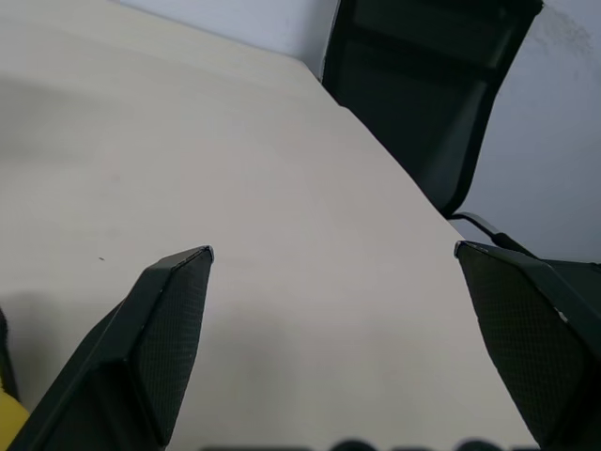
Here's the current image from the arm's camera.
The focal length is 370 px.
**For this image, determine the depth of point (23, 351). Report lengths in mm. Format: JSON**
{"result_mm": 119}

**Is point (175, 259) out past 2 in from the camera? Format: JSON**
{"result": true}

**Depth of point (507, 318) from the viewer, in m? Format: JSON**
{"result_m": 0.079}

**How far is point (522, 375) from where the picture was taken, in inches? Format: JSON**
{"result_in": 2.9}

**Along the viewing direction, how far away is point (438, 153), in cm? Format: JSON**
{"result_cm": 81.8}

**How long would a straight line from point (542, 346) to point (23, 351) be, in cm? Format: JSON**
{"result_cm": 14.5}

